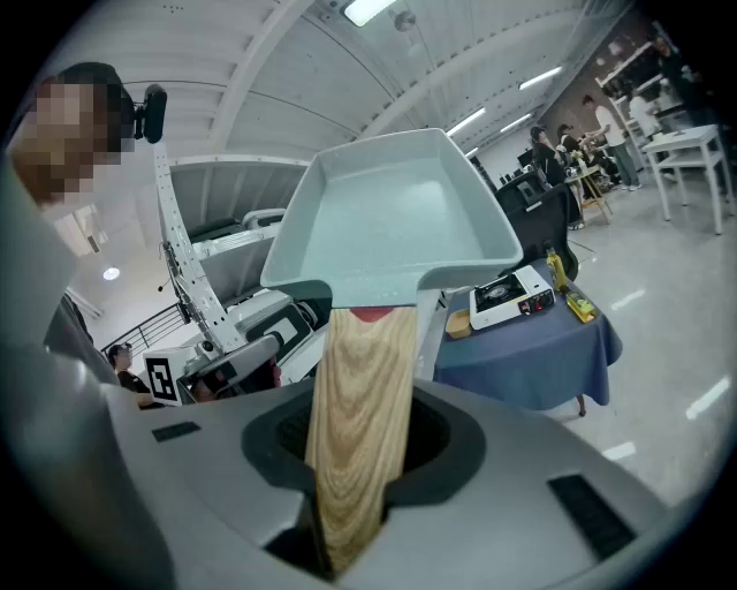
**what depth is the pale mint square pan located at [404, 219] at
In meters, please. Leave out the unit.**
0.148

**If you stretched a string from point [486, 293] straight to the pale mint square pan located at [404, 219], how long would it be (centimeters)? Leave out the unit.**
76.6

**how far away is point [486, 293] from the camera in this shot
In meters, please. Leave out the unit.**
0.716

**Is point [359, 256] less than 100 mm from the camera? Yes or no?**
No

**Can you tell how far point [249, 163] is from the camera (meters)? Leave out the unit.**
0.579

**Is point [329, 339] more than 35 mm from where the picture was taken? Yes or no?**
Yes

